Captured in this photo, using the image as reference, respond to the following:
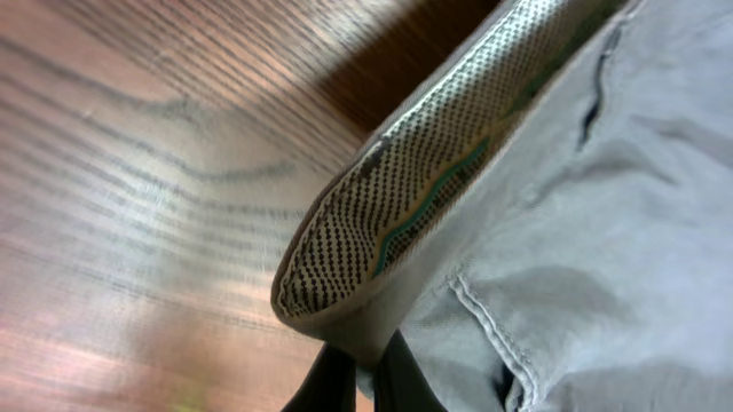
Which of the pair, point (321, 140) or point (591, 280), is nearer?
point (321, 140)

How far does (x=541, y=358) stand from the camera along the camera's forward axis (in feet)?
0.68

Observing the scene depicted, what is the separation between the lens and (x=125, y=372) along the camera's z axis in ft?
0.56

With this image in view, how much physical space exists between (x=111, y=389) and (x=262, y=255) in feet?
0.34

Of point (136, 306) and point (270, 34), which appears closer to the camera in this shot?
point (270, 34)

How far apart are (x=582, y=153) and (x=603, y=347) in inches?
5.36

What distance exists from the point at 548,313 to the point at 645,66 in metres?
0.12

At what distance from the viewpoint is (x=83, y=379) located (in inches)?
6.58

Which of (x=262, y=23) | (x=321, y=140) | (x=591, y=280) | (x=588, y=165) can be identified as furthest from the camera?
(x=591, y=280)

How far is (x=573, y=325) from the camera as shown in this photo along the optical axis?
0.669 feet

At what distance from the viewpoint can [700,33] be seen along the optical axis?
0.14 metres

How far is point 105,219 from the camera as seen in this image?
133 mm

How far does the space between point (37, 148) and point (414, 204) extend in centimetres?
12.2

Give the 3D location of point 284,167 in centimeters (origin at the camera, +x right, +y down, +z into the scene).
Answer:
(-3.1, -1.5, 13.8)

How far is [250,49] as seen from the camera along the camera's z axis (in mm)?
116

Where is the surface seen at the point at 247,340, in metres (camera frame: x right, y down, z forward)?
(-0.057, 0.063, 0.176)

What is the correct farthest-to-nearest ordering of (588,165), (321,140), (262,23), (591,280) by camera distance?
(591,280)
(588,165)
(321,140)
(262,23)

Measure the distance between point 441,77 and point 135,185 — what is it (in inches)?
4.35

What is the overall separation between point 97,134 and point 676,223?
255 millimetres

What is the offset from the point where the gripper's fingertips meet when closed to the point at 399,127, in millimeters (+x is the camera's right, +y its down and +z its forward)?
(11, -58, 18)

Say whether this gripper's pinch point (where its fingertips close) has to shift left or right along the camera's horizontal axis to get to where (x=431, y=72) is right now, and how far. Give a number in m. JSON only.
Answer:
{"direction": "right", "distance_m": 0.023}

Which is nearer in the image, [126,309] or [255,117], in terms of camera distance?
[255,117]

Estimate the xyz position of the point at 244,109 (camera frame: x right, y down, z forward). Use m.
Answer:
(-0.041, -0.033, 0.125)

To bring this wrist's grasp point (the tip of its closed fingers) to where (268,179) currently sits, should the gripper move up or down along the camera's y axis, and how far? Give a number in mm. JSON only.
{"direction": "up", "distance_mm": 44}

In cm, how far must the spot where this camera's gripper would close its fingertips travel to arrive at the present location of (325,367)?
2.9

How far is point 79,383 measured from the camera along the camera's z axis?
16.8cm

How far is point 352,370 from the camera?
2.72 inches
